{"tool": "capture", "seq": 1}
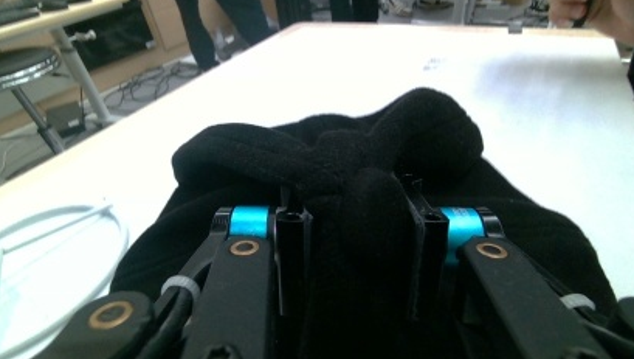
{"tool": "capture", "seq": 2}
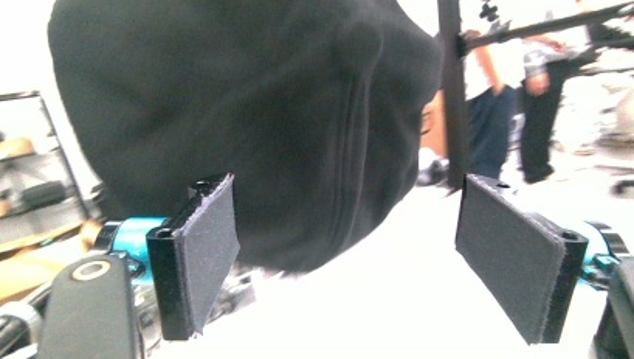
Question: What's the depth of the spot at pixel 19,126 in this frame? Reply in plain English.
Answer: It's roughly 98.4 in from the lens.

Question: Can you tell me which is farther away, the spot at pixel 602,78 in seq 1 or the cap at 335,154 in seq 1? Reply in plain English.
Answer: The spot at pixel 602,78 in seq 1 is further.

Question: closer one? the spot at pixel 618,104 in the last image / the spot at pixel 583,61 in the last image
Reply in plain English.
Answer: The spot at pixel 583,61 in the last image sits closer.

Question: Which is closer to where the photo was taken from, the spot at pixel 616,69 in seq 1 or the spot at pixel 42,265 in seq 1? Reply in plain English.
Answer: The spot at pixel 42,265 in seq 1, I think.

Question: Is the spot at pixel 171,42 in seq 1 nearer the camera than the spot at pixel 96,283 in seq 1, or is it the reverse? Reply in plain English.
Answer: That's the spot at pixel 96,283 in seq 1.

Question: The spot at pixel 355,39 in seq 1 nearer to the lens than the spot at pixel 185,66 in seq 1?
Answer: Yes.

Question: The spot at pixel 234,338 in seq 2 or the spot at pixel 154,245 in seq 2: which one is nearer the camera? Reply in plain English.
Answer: That's the spot at pixel 154,245 in seq 2.

